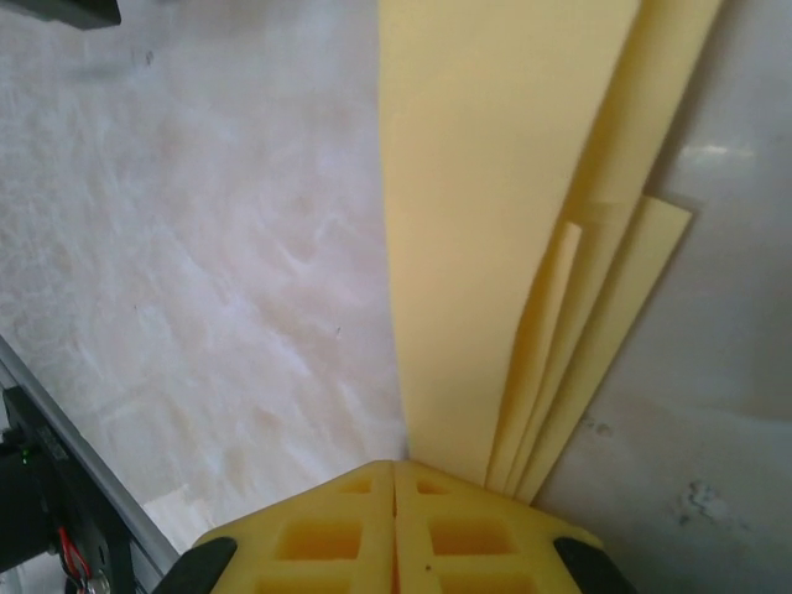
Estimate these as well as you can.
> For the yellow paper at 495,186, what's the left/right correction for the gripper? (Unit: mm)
13 mm to the right
